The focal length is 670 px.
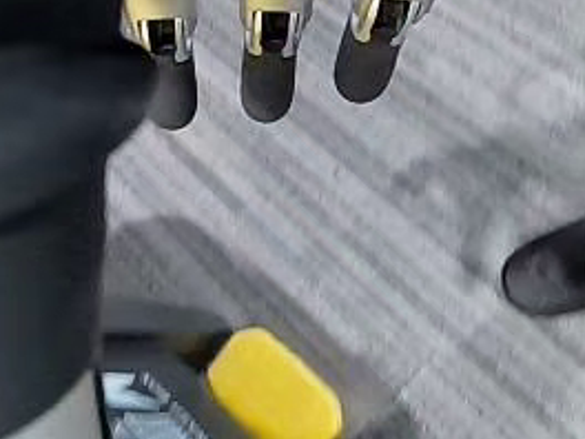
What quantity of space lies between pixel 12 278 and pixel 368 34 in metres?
0.12

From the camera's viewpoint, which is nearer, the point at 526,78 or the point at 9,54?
the point at 9,54

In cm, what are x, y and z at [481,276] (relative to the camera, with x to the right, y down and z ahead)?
(15.6, 4.5, 58.5)

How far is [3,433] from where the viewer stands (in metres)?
0.06

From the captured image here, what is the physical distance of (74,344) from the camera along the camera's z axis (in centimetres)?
6.5

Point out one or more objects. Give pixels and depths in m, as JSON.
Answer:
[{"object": "yellow pedal", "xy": [275, 397], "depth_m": 0.580}, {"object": "small dark label", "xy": [154, 426], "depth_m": 0.382}]

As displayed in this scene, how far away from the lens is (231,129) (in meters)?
0.67

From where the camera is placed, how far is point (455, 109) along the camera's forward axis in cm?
60.0

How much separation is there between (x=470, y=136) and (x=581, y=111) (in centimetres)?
8.8

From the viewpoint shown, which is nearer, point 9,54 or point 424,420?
point 9,54

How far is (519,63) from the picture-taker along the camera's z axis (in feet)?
1.92

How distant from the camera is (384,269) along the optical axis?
0.61 meters

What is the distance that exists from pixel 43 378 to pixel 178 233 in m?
0.63

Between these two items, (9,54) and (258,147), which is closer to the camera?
(9,54)

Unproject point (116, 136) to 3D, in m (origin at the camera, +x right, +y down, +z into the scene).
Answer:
(-0.016, -0.007, 0.058)

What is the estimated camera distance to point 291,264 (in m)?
0.64

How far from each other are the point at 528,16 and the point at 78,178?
0.60 meters

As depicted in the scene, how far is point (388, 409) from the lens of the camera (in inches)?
23.79
